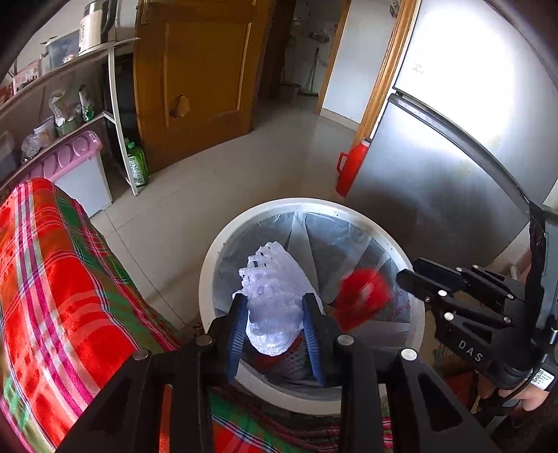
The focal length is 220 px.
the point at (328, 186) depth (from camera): 116.9 cm
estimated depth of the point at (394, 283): 24.5 cm
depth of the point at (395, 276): 24.4 cm
